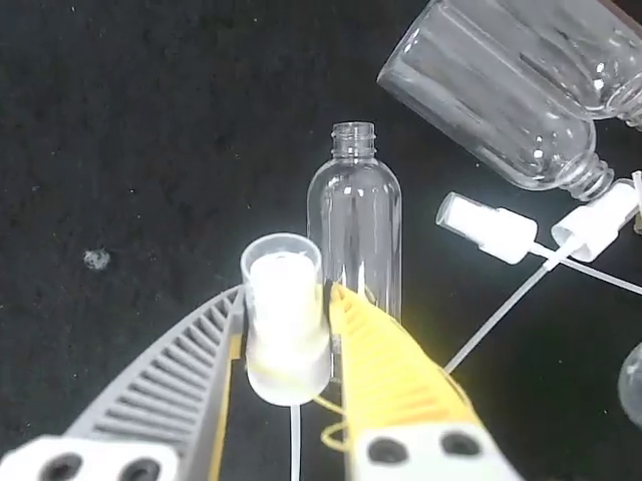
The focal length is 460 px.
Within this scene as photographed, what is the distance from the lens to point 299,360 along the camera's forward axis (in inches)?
4.85

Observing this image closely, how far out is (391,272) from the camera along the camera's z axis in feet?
0.703

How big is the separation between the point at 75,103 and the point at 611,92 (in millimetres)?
247

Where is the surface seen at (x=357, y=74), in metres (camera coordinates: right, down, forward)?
(0.024, -0.079, 0.226)

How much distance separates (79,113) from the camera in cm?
22.2

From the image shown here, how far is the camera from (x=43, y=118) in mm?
222

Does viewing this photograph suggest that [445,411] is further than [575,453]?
No

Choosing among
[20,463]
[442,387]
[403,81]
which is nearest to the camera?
[20,463]

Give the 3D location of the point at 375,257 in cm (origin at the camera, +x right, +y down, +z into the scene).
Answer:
(3.1, 1.1, 21.1)

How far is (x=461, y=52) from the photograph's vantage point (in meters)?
0.198

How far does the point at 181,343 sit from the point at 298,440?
0.525 ft

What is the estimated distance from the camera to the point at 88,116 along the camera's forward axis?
0.729ft

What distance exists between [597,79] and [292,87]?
0.137 m

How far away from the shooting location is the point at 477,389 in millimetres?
242

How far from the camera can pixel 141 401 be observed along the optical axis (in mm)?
86

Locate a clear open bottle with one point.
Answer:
(353, 226)

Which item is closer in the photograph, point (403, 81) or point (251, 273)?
point (251, 273)

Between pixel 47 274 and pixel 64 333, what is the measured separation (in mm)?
31
